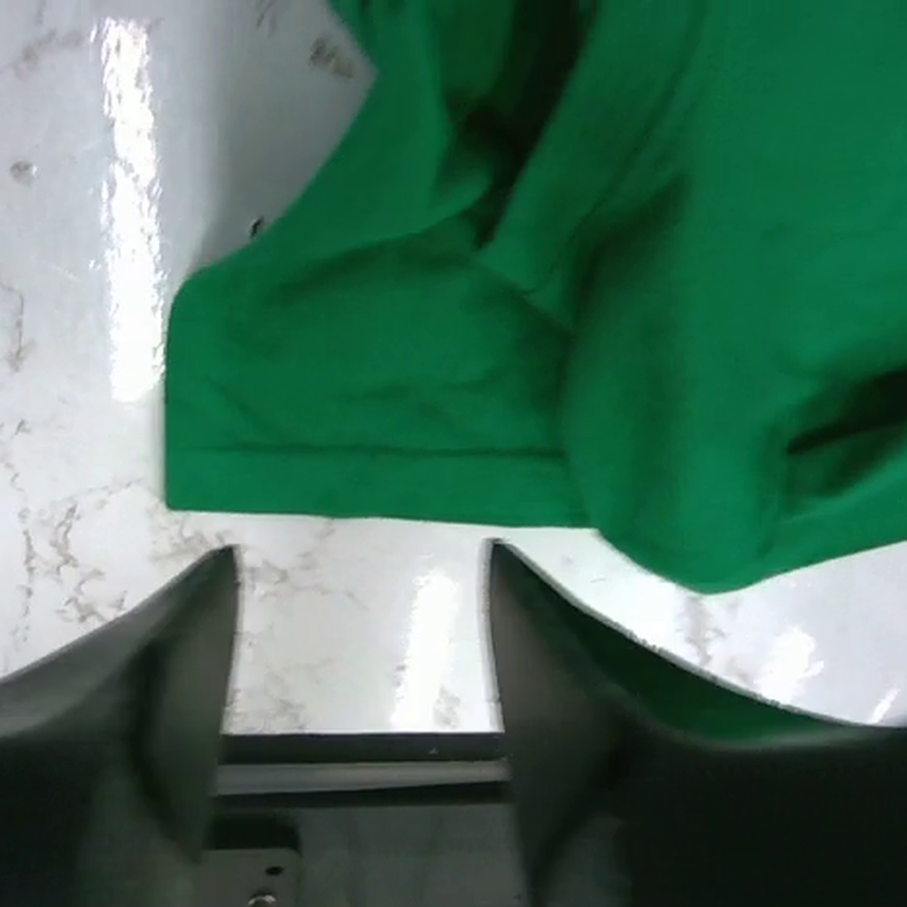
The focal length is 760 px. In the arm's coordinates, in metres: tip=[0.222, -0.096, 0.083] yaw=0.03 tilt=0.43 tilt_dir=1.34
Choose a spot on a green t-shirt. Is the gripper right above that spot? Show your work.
Green t-shirt: at (622, 270)
Going straight down, the gripper lands at: (333, 426)
Offset right in the picture ≈ 0.062 m
Offset up in the picture ≈ 0.047 m
Picture right, in the arm's axes = (cos(yaw), sin(yaw)) = (cos(0.03), sin(0.03)) = (1.000, 0.030)
Picture up, in the arm's axes = (-sin(yaw), cos(yaw)) = (-0.030, 1.000)
Move = offset right × picture right + offset up × picture up = 0.062 × (1.000, 0.030) + 0.047 × (-0.030, 1.000) = (0.061, 0.049) m
Goal = tip + move = (0.222, -0.096) + (0.061, 0.049) = (0.283, -0.047) m
Length of the move = √(0.061² + 0.049²) = 0.078 m
Lined up (within 0.02 m)? 0.078 ≥ 0.02, so no
